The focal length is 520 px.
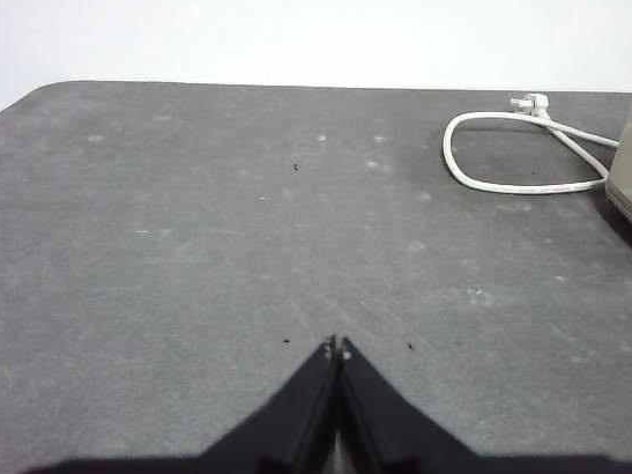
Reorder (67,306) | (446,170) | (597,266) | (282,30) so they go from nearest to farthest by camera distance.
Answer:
(67,306), (597,266), (446,170), (282,30)

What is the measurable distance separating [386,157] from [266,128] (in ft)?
0.49

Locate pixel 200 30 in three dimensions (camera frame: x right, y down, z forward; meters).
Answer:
(-0.154, -0.276, 0.719)

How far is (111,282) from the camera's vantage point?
356 mm

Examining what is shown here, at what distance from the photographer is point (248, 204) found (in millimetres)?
453

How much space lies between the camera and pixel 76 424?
10.20 inches

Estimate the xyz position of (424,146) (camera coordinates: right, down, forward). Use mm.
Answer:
(119, -99, 571)

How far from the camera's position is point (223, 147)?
0.56 m

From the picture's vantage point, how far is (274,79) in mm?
755

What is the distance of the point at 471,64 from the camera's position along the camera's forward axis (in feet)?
2.46

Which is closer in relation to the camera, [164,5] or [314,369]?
[314,369]

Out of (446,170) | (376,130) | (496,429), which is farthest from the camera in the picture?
(376,130)

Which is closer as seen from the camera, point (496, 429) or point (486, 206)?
point (496, 429)

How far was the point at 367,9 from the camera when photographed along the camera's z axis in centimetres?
70.8

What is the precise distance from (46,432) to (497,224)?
34.4 centimetres

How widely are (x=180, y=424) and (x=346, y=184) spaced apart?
0.29 metres

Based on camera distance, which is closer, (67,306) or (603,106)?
(67,306)

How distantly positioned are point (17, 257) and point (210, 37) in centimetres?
45.2

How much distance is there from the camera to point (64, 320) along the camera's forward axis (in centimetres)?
32.3

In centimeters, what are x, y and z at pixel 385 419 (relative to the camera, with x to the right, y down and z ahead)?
(1.2, 3.1, 8.8)

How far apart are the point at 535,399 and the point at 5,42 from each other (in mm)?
773

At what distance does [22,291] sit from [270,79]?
50.0 cm

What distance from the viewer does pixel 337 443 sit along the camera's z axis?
0.12 m
